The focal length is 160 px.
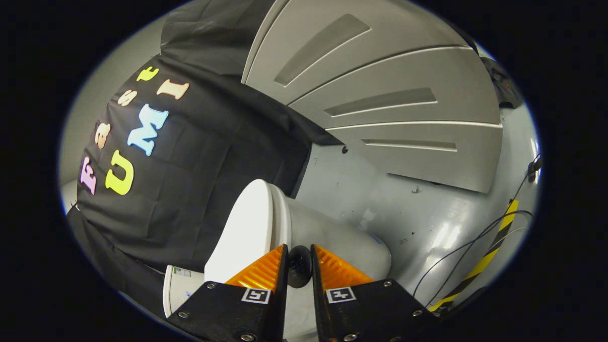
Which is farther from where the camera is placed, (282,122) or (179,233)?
(282,122)

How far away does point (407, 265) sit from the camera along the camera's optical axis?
333 mm

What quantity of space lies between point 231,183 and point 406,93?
104.6 centimetres

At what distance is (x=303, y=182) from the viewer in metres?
1.051

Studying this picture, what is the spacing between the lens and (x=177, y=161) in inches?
33.12

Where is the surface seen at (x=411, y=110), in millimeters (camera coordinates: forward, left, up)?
(172, -144, 96)

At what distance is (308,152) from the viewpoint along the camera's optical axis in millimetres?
1195

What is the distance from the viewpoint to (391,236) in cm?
43.5

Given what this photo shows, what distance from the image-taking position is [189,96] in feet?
2.838

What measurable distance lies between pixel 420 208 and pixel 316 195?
55.4 cm

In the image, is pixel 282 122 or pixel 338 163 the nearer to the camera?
pixel 338 163

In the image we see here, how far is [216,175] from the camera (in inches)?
37.56

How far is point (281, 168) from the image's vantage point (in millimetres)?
1138

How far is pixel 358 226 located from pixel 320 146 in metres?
0.669

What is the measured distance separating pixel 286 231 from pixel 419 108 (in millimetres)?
241

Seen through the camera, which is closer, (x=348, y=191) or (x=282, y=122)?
(x=348, y=191)

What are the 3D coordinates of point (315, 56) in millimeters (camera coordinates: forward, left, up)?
(157, -14, 164)
